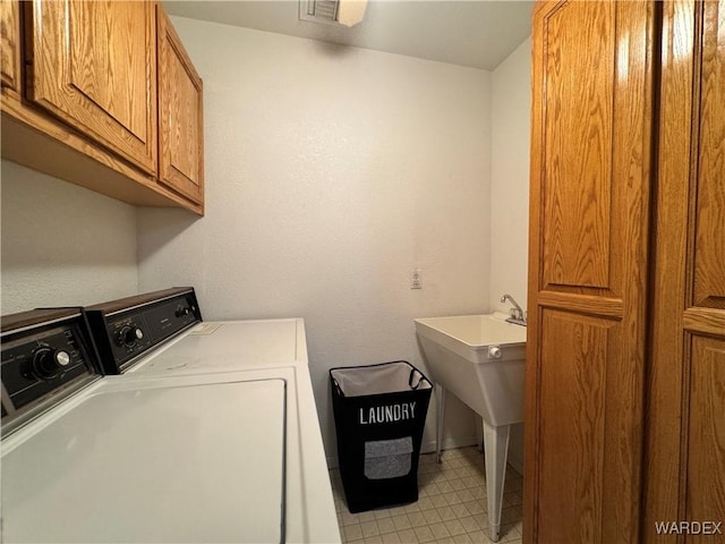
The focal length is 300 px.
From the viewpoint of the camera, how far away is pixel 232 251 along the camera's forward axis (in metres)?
1.67

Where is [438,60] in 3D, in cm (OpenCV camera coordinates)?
(48, -134, 188)

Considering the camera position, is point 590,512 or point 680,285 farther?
point 590,512

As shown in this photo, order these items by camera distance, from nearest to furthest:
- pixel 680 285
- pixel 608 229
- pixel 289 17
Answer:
1. pixel 680 285
2. pixel 608 229
3. pixel 289 17

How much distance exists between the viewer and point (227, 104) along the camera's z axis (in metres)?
1.63

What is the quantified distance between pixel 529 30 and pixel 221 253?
2.11 meters

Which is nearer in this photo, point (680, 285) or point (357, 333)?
point (680, 285)

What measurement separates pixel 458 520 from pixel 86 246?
2.05 meters

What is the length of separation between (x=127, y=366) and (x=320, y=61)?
1.78 m

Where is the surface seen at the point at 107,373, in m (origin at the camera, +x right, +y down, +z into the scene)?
(-0.73, 0.29, 0.84)

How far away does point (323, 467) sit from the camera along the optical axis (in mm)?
488

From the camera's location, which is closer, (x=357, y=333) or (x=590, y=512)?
(x=590, y=512)

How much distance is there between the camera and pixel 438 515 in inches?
57.3

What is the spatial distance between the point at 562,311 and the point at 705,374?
372 millimetres

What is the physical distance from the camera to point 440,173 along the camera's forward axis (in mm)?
1923

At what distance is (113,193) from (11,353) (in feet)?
2.80

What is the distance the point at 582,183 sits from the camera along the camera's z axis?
0.95 metres

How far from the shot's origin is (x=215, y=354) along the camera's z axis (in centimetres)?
103

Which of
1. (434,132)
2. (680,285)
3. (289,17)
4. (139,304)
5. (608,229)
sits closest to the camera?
(680,285)

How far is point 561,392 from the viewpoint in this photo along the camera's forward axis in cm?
103

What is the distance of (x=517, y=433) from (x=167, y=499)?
1890 mm

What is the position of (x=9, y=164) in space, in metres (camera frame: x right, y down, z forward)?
(-1.02, -0.31, 0.86)

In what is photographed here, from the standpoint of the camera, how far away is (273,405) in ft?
2.22
